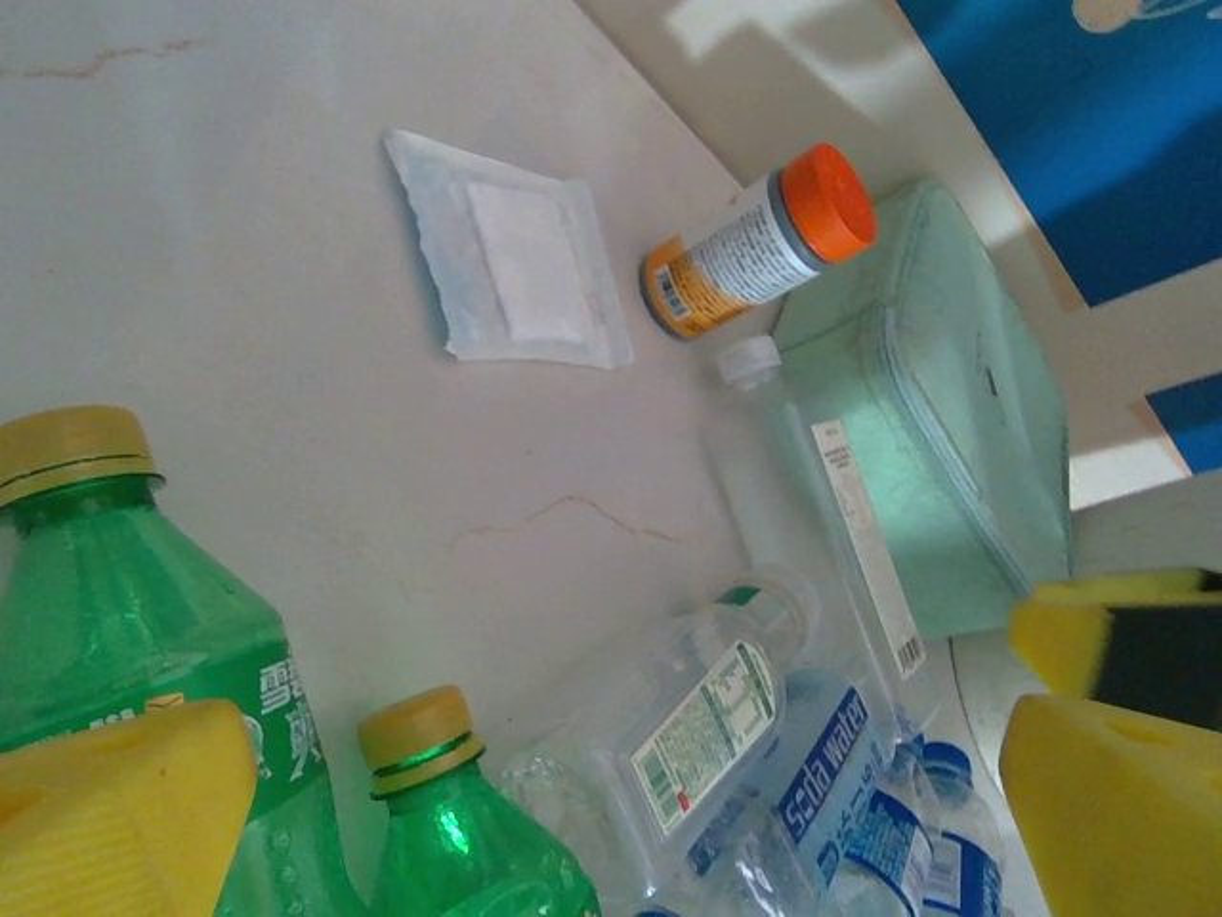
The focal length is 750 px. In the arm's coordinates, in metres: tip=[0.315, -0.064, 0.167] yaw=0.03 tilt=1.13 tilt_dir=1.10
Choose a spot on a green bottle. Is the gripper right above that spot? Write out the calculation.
Green bottle: pixel (125, 621)
Going straight down, the gripper lands at: (298, 773)
Gap right in the picture ~ -0.037 m
Gap up in the picture ~ 0.026 m
Picture right, in the arm's axes = (cos(yaw), sin(yaw)) = (cos(0.03), sin(0.03)) = (1.000, 0.030)
Picture up, in the arm's axes = (-sin(yaw), cos(yaw)) = (-0.030, 1.000)
Move = gap right * picture right + gap up * picture up = -0.037 * (1.000, 0.030) + 0.026 * (-0.030, 1.000) = (-0.038, 0.025) m
Target = tip + move = (0.315, -0.064) + (-0.038, 0.025) = (0.277, -0.039) m
Distance to move = sqrt((-0.038)**2 + 0.025**2) = 0.045 m
Lined up (within 0.02 m)? 0.045 >= 0.02, so no
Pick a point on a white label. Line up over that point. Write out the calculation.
White label: pixel (728, 711)
Going straight down, the gripper lands at: (298, 773)
Gap right in the picture ~ 0.140 m
Gap up in the picture ~ 0.025 m
Picture right, in the arm's axes = (cos(yaw), sin(yaw)) = (cos(0.03), sin(0.03)) = (1.000, 0.030)
Picture up, in the arm's axes = (-sin(yaw), cos(yaw)) = (-0.030, 1.000)
Move = gap right * picture right + gap up * picture up = 0.140 * (1.000, 0.030) + 0.025 * (-0.030, 1.000) = (0.139, 0.029) m
Target = tip + move = (0.315, -0.064) + (0.139, 0.029) = (0.454, -0.035) m
Distance to move = sqrt(0.139**2 + 0.029**2) = 0.142 m
Lined up before moving (within 0.02 m)? 0.142 >= 0.02, so no
